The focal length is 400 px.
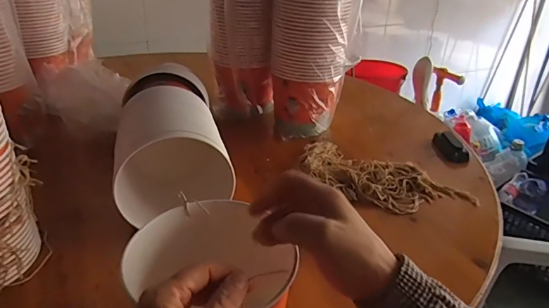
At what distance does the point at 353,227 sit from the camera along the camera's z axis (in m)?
0.309

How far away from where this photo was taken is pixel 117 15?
60.08 inches

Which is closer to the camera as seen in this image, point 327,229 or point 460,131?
point 327,229

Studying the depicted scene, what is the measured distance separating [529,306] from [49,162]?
5.312ft

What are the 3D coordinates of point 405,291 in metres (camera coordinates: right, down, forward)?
(0.098, 0.102, 0.299)

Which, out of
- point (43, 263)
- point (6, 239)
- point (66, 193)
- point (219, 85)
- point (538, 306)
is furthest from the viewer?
point (538, 306)

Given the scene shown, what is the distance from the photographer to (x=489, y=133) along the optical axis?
2251mm

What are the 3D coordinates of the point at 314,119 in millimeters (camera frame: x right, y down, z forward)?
(89, -76, 901)

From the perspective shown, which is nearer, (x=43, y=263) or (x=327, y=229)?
(x=327, y=229)

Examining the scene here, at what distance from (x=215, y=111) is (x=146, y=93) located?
34.5 centimetres

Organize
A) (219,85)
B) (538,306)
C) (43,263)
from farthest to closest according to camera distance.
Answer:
(538,306) > (219,85) > (43,263)

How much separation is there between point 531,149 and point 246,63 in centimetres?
183.5

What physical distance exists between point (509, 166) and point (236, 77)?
150.4cm

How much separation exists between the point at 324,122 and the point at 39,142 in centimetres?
60.0

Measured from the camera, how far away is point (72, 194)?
2.746ft

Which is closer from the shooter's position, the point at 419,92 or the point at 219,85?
the point at 219,85

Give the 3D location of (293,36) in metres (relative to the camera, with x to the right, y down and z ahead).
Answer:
(0.038, -0.239, 0.817)

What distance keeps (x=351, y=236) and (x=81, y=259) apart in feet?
1.359

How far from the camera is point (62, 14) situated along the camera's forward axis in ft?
3.111

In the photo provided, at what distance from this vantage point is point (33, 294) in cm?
49.1

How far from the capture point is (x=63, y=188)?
0.829 meters

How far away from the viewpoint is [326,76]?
847 millimetres

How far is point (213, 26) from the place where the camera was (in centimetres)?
90.8
